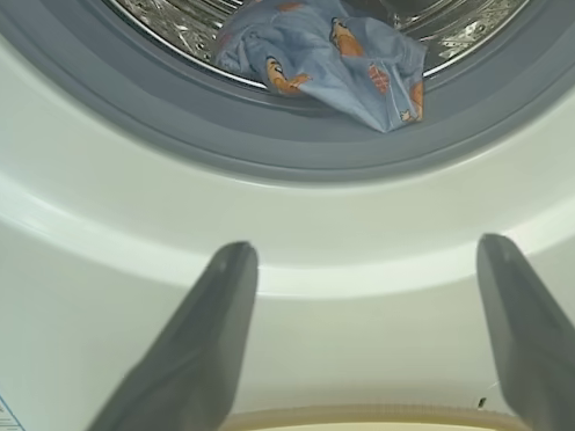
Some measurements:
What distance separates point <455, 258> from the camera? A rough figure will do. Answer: 35cm
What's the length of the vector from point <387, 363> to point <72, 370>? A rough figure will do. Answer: 22cm
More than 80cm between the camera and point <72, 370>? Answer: Nope
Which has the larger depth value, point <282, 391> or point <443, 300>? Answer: Point <282, 391>
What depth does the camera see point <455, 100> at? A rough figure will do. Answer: 30cm
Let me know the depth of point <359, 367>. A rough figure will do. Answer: 42cm
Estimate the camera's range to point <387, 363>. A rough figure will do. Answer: 41cm
